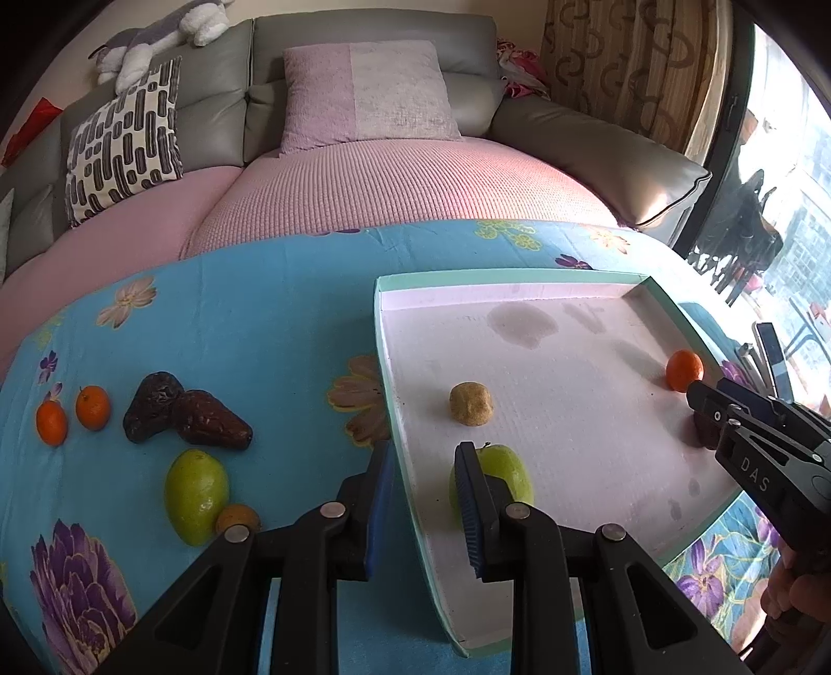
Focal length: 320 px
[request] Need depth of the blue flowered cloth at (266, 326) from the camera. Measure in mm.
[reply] 220 millimetres or so.
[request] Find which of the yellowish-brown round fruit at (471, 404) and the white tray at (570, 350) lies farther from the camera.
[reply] The white tray is further.
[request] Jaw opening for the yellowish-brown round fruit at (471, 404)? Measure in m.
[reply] 0.024 metres or so.
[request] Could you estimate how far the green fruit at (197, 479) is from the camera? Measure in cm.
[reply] Somewhere near 12.2 centimetres.
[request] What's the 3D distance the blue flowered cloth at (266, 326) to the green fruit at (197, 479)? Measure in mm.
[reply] They're about 130 millimetres apart.
